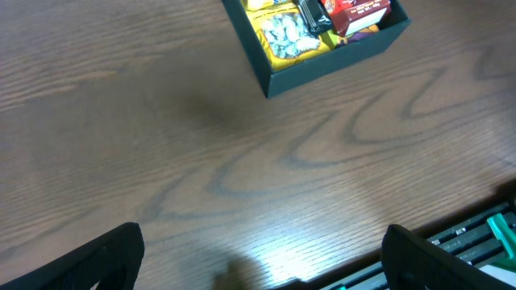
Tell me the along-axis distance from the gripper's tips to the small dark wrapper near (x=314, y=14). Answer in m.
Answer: Roughly 0.332 metres
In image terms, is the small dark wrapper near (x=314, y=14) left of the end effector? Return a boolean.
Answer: False
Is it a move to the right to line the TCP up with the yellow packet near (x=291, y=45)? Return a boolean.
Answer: True
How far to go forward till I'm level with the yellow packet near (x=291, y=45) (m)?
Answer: Roughly 0.320 metres
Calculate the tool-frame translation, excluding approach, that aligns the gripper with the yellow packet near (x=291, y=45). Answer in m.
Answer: 0.044 metres right, 0.037 metres up
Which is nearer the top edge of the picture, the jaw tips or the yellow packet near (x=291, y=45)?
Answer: The yellow packet near (x=291, y=45)
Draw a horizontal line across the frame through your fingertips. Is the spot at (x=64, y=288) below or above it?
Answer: Below
